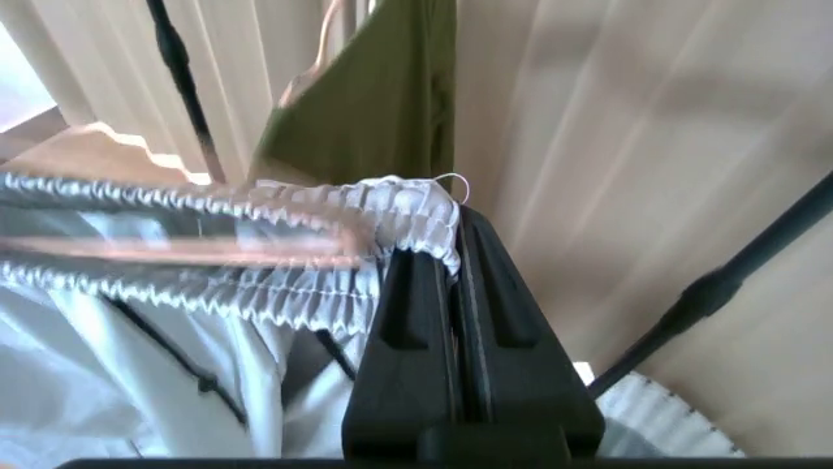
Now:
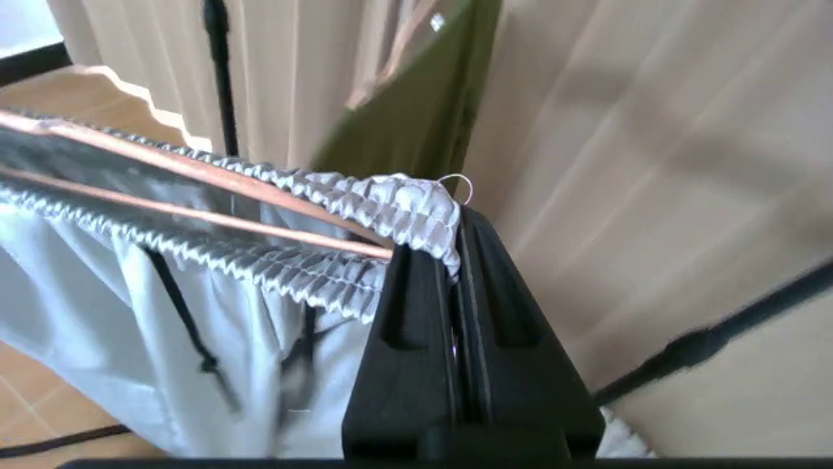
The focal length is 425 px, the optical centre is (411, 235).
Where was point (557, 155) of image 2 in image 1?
[542, 122]
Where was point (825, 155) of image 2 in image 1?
[819, 67]
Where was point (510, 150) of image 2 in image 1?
[494, 126]
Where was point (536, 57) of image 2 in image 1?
[499, 27]
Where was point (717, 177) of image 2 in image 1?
[709, 113]
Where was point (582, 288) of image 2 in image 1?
[596, 253]
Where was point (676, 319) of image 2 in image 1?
[698, 267]
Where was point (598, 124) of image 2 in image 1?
[575, 82]
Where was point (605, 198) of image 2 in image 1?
[600, 157]
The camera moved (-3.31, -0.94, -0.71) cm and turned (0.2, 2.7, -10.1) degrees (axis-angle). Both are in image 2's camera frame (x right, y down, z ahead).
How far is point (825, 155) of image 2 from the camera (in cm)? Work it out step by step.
Match in image 1: (819, 67)
Lens distortion: too large to triangulate
Depth by eye ≈ 48.5 cm
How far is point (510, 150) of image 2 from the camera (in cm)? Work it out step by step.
Match in image 1: (494, 126)
Lens distortion: small
Without the rotation = (494, 126) rotated by (-0.2, -2.7, 10.1) degrees = (491, 143)
Shift in x = 491 - 510 = -19 px
Pixels from centre = 491 - 411 = 80 px
Depth = (focal length · move right - pixels from centre · move ahead) / shift = (425 · (-3.31) - 80 · (-0.71)) / (-19) = (-1406.75 - (-56.8)) / (-19) = -1349.95 / (-19) = 71.0 cm
